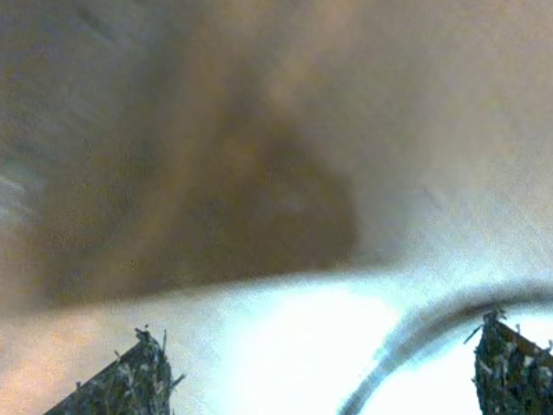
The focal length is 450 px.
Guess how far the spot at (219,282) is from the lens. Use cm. 12.8 cm.
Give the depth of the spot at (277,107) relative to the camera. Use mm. 122 mm.
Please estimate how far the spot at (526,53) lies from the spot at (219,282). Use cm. 10.8 cm.
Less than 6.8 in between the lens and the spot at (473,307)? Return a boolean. True
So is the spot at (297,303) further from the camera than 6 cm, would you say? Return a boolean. True
